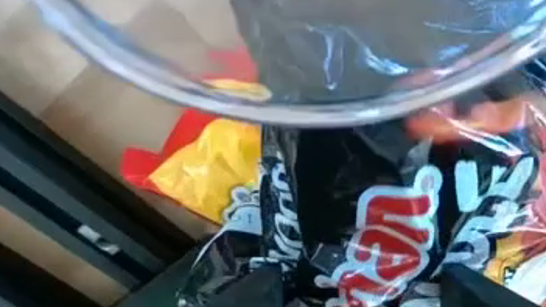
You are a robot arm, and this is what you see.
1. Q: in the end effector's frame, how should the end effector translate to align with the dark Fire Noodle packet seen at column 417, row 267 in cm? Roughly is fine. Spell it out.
Right by one centimetre / up by one centimetre
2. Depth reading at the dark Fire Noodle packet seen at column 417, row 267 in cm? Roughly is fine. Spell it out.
Ten centimetres
